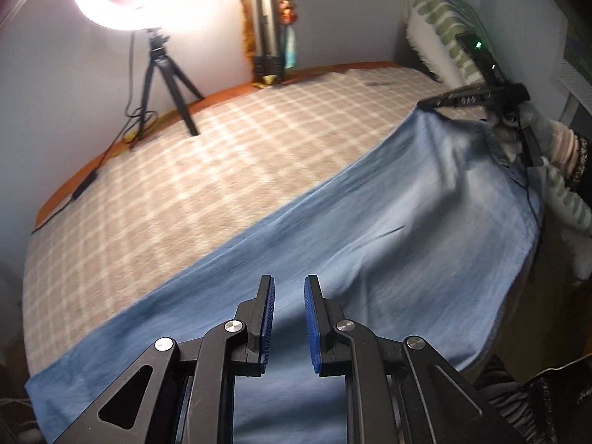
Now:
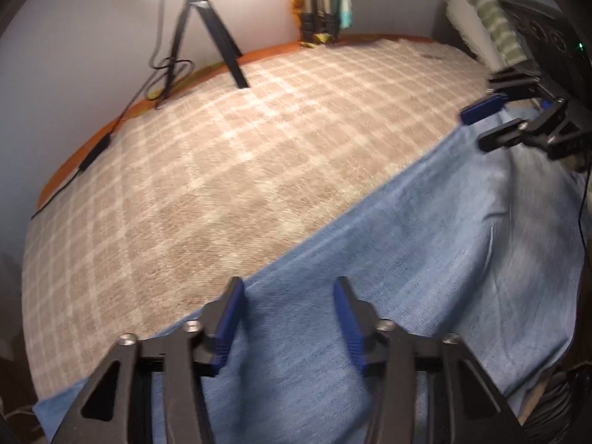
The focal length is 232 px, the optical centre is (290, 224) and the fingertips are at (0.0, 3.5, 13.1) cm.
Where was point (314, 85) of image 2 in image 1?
[247, 131]
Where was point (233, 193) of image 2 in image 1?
[172, 223]
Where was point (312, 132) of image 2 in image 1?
[231, 175]
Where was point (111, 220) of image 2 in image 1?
[96, 238]
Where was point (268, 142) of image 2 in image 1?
[199, 185]
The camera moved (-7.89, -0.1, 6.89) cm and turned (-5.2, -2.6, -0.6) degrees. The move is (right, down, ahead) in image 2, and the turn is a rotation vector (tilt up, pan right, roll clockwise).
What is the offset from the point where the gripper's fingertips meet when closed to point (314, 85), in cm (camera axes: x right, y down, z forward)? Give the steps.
Match in image 1: (247, 131)
Lens distortion: too large to triangulate
Estimated depth: about 25.1 cm
Right of the camera: about 2.9 cm
Down from the camera: about -17.3 cm
From the fingertips = (right, down, depth) - fingertips = (2.9, -17.3, 25.1) - (0.0, 3.5, 13.1) = (2.9, -20.8, 12.0) cm
Between the fingers? no
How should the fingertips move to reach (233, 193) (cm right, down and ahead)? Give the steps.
Match in image 1: (172, 223)
Lens distortion: too large to triangulate
Estimated depth: about 17.4 cm
Right of the camera = (x - centre x) * depth / focal length = (233 - 290) * 17.4 / 232 = -4.3 cm
Down from the camera = (y - centre y) * depth / focal length = (193 - 224) * 17.4 / 232 = -2.3 cm
From the fingertips = (right, down, depth) - fingertips = (-4.3, -2.3, 17.4) - (0.0, 3.5, 13.1) = (-4.3, -5.8, 4.3) cm
Between the fingers? no
